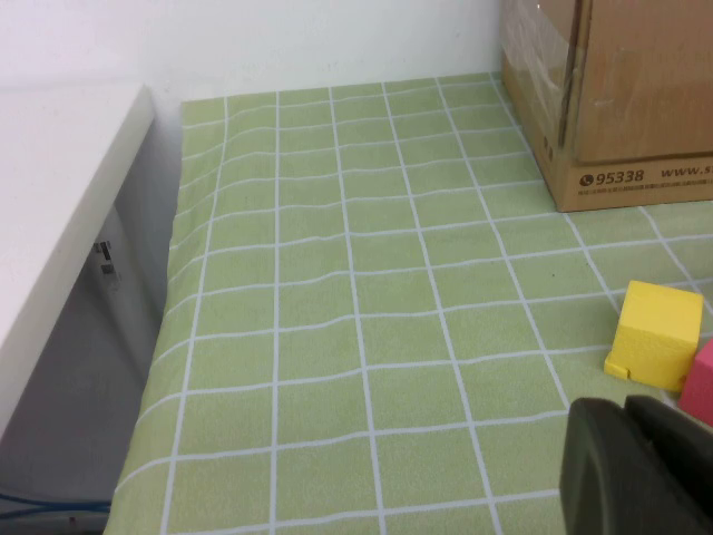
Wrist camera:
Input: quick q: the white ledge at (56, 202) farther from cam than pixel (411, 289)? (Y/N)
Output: Y
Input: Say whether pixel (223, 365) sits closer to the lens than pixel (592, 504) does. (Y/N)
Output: N
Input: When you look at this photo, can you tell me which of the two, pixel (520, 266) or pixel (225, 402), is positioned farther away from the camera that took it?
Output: pixel (520, 266)
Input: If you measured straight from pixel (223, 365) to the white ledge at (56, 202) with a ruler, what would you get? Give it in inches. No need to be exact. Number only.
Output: 8
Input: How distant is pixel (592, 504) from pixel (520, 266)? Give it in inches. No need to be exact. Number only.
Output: 14
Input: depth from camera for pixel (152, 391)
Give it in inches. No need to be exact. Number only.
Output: 15
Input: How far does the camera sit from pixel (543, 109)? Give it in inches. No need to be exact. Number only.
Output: 19
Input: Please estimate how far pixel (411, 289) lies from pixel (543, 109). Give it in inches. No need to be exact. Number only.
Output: 7
